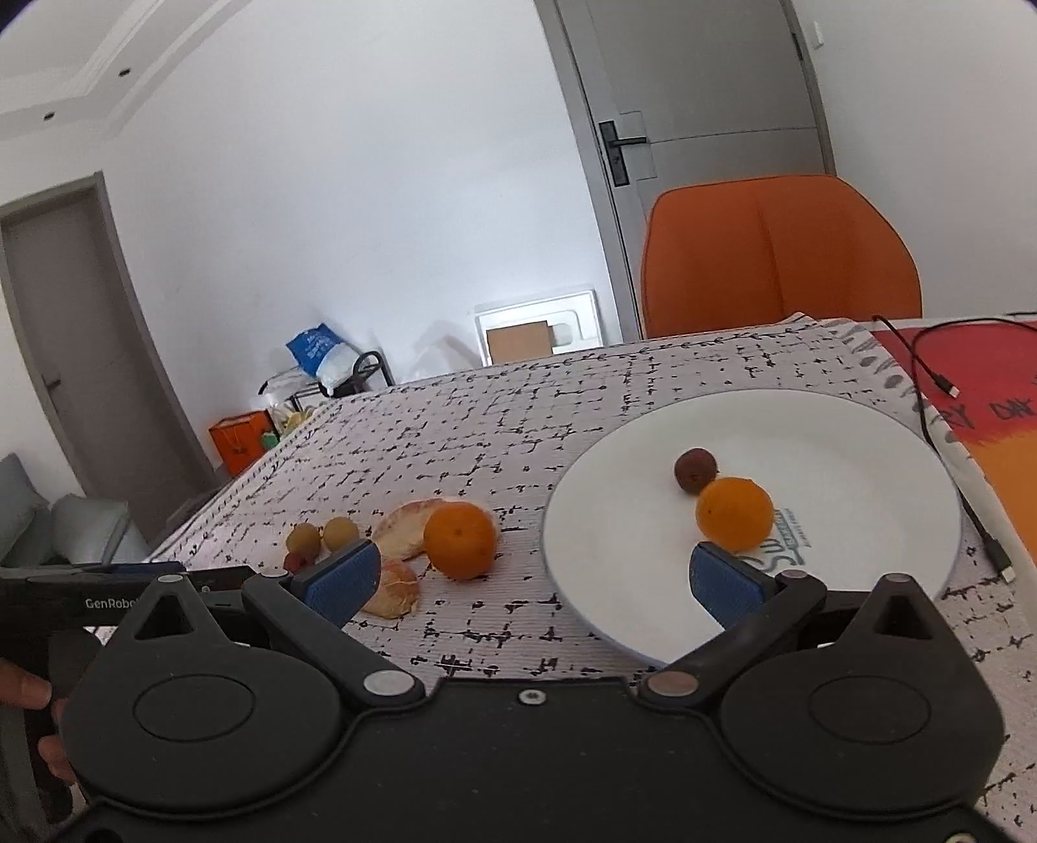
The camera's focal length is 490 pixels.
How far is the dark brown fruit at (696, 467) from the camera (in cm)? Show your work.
Actual span ≈ 2.5 cm
Edge pixels: (678, 485), (711, 454)
Span in pixels = √((711 - 678)² + (485 - 454)²) = 45 px
Depth = focal length × actual span / span in pixels = 490 × 2.5 / 45 = 27.2 cm
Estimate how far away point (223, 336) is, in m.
2.104
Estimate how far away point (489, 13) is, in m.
1.221
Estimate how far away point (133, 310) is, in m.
1.921
